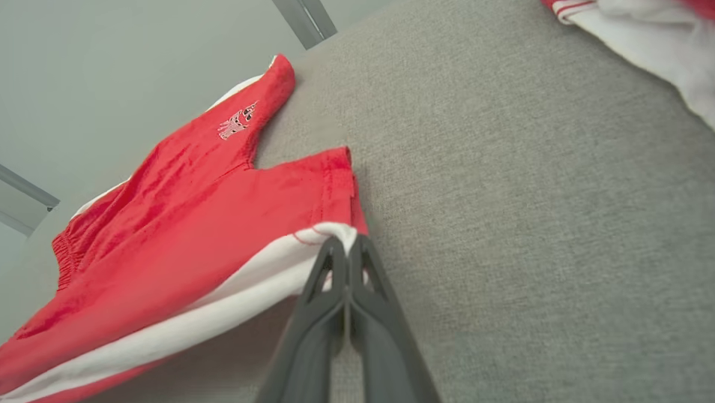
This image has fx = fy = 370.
point (x=353, y=82) depth from viewpoint: 304 mm.
point (x=581, y=209) depth from viewpoint: 159 mm.
point (x=12, y=288) depth from viewpoint: 472 mm.
point (x=375, y=94) depth from viewpoint: 275 mm.
point (x=118, y=74) depth from viewpoint: 777 mm.
point (x=489, y=203) depth from viewpoint: 180 mm.
Euclidean point (x=375, y=94)–point (x=353, y=82): 38 mm.
viewer distance to point (x=693, y=190): 143 mm.
